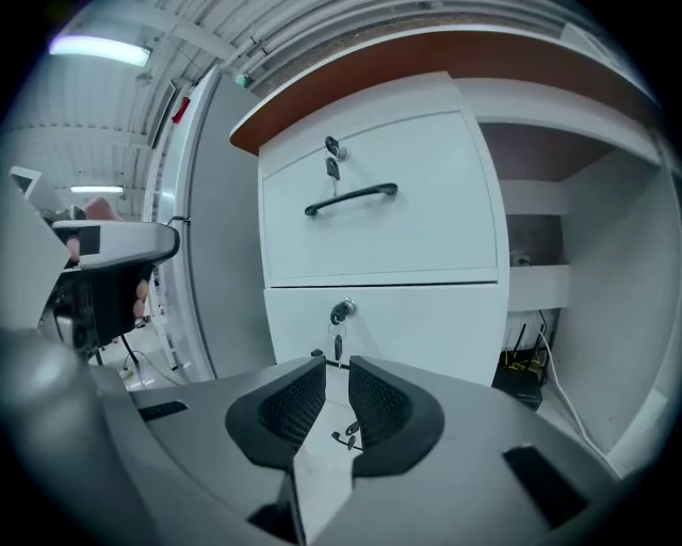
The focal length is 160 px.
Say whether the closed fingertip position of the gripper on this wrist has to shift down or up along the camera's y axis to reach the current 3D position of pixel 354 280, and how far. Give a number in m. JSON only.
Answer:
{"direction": "up", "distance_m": 0.047}

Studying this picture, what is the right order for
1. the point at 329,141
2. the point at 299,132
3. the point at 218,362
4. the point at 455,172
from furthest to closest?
1. the point at 218,362
2. the point at 299,132
3. the point at 329,141
4. the point at 455,172

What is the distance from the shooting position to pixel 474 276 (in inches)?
4.74

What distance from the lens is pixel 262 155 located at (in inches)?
8.78

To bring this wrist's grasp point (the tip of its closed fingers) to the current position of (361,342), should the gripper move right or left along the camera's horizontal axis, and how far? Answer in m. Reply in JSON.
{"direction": "right", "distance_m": 0.033}

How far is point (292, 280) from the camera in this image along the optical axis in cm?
21.8

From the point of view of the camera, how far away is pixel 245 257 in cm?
59.8

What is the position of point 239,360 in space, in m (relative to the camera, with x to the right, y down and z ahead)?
(-0.404, 0.344, 0.545)

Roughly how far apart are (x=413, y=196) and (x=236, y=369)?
76.8cm

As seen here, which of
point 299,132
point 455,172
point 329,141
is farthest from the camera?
point 299,132

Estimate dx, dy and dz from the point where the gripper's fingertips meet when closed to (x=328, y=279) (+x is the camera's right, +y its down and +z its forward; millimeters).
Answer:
(-6, -48, 85)

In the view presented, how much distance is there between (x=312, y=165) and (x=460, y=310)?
236 millimetres

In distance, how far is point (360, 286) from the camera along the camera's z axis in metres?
0.176

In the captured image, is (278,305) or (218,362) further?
(218,362)

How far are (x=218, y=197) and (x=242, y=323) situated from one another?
19.31 inches

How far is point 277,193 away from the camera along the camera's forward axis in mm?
215

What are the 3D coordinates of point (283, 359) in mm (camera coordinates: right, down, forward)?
(-94, 143, 248)

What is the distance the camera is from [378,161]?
0.485 ft

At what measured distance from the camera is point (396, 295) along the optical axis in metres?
0.155

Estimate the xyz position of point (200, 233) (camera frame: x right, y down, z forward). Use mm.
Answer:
(-458, -142, 426)

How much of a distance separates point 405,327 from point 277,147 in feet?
1.020

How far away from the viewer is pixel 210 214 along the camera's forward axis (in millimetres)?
450

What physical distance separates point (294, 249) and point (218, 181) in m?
0.546

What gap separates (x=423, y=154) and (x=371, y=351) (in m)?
0.218

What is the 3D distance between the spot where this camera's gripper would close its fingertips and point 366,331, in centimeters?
7.8

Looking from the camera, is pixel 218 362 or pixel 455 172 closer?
pixel 455 172

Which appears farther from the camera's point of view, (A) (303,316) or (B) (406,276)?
(A) (303,316)
